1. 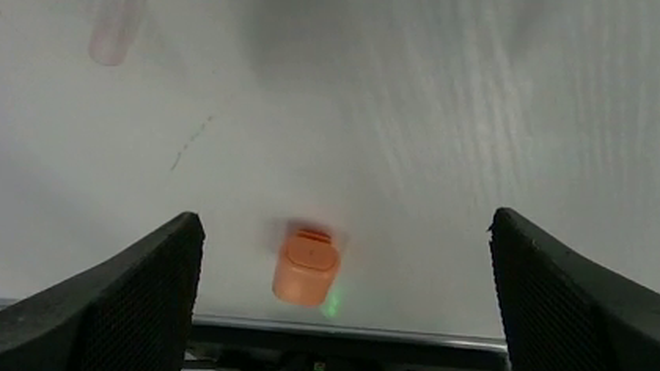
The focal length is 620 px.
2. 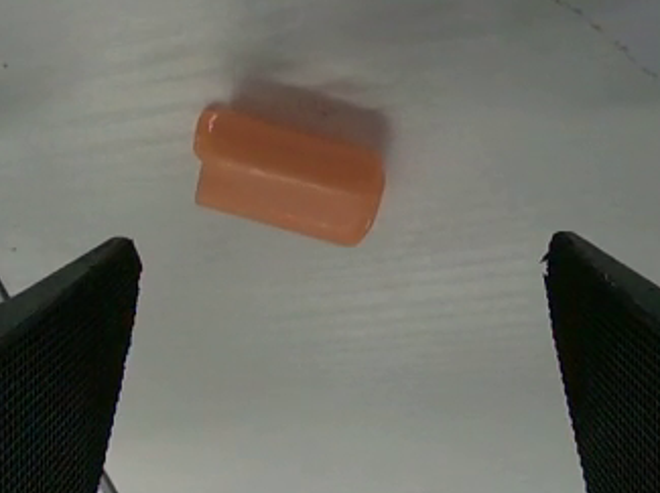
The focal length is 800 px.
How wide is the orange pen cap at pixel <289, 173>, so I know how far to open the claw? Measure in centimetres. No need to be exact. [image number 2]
My estimate is 2 cm.

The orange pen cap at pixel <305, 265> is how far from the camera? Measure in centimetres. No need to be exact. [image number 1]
That's 23 cm.

